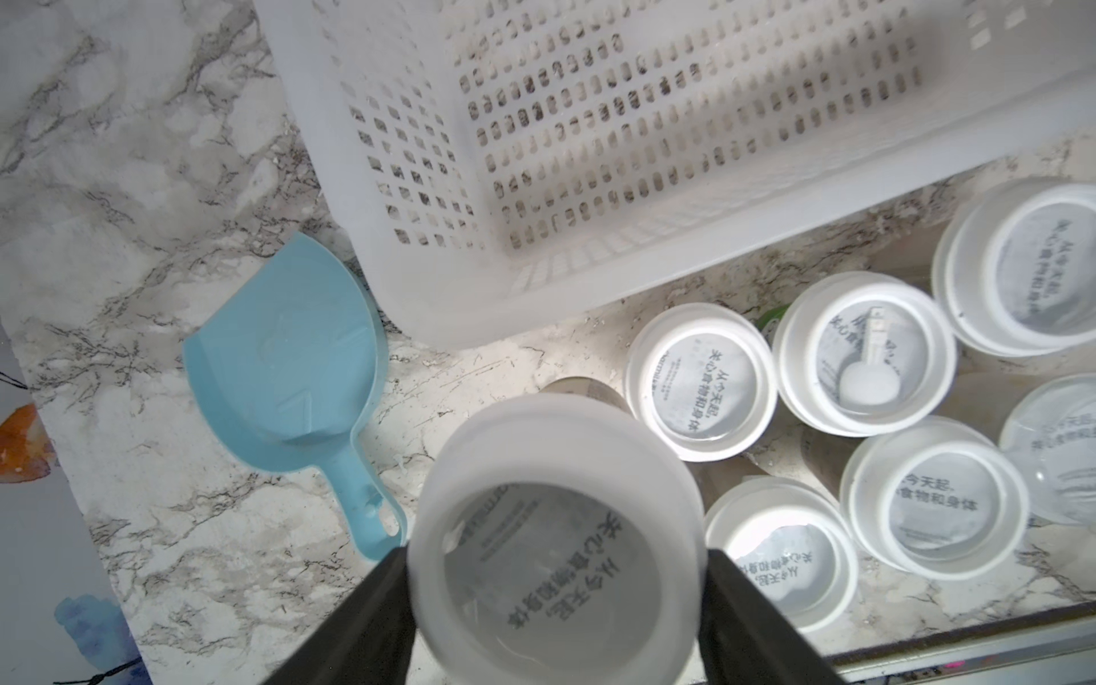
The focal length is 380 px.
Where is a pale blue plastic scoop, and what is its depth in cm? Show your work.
Location: (287, 358)
Edge pixels: (264, 470), (387, 352)
Size in the image = √((387 − 264)² + (470 − 352)²) = 170 px
True size ≈ 11.7 cm
Depth = focal length × true size ÷ size in the image = 380 × 11.7 ÷ 170 = 26.2 cm
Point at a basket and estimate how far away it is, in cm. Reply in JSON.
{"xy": [553, 153], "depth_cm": 24.0}
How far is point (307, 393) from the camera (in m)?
0.274
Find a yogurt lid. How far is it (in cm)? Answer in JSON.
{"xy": [698, 374], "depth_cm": 17.8}
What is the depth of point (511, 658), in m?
0.084
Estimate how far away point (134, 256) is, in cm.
27.8
